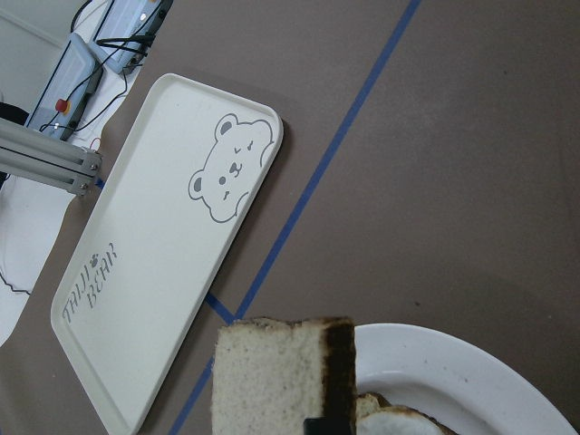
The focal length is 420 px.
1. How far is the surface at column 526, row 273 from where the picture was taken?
Roughly 23.9 centimeters
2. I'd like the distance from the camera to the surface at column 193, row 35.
Roughly 53.6 centimeters
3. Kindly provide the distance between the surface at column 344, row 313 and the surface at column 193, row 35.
Roughly 41.5 centimeters
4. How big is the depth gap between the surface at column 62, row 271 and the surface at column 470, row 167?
Roughly 29.7 centimeters
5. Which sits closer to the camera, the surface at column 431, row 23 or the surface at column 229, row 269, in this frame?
The surface at column 431, row 23
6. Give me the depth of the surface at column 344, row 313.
Roughly 30.1 centimeters
